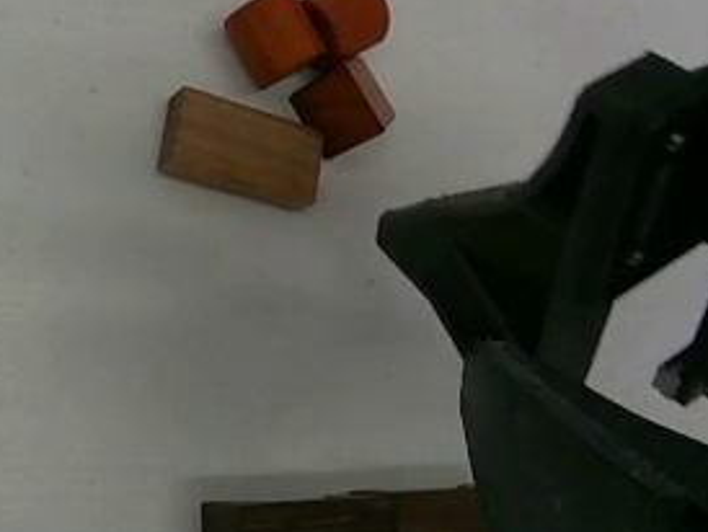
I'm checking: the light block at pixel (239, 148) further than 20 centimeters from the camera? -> yes
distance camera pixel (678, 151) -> That's 22.9 centimeters.
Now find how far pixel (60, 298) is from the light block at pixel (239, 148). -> Roughly 8.6 centimeters.
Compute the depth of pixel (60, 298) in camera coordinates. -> It's 33.3 centimeters away.
